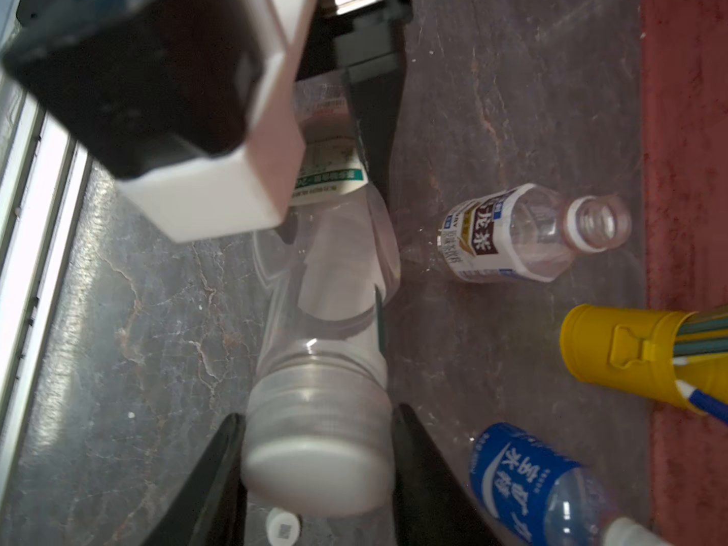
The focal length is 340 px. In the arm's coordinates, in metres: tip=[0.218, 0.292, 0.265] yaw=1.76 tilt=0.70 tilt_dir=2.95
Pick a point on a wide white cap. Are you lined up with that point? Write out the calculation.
Wide white cap: pixel (314, 470)
Spot straight below the gripper: (318, 430)
Gap right in the picture ≈ -0.006 m
Gap up in the picture ≈ -0.002 m
Picture right, in the arm's axes = (cos(yaw), sin(yaw)) = (cos(1.76), sin(1.76)) = (-0.188, 0.982)
Picture up, in the arm's axes = (-sin(yaw), cos(yaw)) = (-0.982, -0.188)
Move = gap right · picture right + gap up · picture up = -0.006 · (-0.188, 0.982) + (-0.002) · (-0.982, -0.188) = (0.003, -0.006) m
New position = tip + move = (0.218, 0.292) + (0.003, -0.006) = (0.221, 0.286) m
Length of the move = √(0.003² + (-0.006)²) = 0.007 m
Lined up (within 0.02 m)? 0.007 < 0.02, so yes
